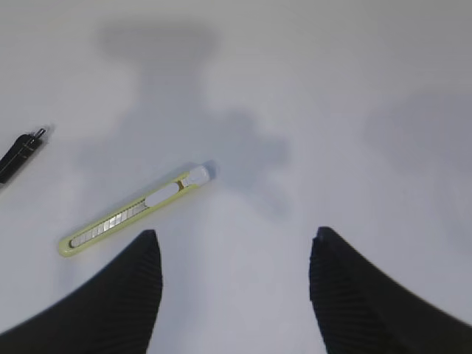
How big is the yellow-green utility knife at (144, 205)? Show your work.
Physical size ≈ 12.8 cm
Endpoints: (59, 252), (208, 171)
Size in the image = √((208 - 59)² + (252 - 171)²) = 170 px
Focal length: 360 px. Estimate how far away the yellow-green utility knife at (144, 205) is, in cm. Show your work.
Distance from the camera = focal length × physical size / size in the image = 360 × 12.8 / 170 = 27.1 cm
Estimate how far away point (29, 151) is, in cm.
28.4
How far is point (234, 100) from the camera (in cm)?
29.6
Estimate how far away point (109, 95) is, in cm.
29.6
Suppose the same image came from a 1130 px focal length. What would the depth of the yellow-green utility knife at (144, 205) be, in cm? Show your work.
Distance from the camera = focal length × physical size / size in the image = 1130 × 12.8 / 170 = 85.1 cm
